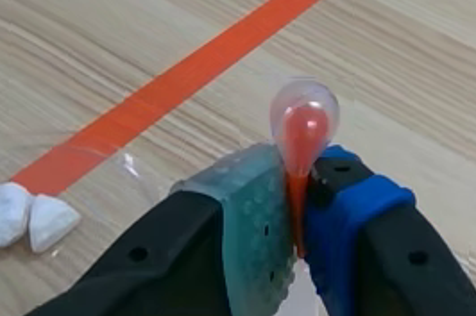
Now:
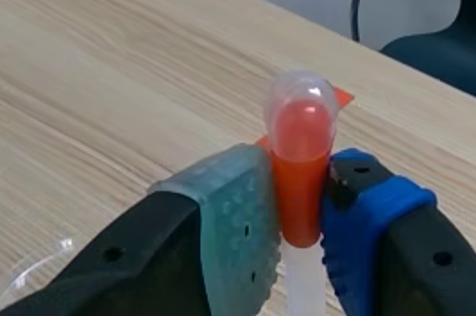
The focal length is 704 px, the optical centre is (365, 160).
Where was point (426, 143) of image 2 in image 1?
[429, 30]
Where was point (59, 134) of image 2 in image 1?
out of view
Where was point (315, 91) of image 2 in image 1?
moved
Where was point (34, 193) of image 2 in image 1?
out of view
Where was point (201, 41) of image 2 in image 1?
out of view
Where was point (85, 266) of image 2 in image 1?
on the gripper
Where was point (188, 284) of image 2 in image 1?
on the gripper
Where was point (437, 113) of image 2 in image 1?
out of view
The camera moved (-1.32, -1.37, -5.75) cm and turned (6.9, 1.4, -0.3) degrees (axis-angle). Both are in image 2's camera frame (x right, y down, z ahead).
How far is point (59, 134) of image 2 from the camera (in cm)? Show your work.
Same point in image 1: out of view, so can't triangulate
Depth ≈ 39.4 cm
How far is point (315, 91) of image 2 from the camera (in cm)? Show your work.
Same point in image 1: it moved, so can't triangulate
Depth ≈ 11.0 cm
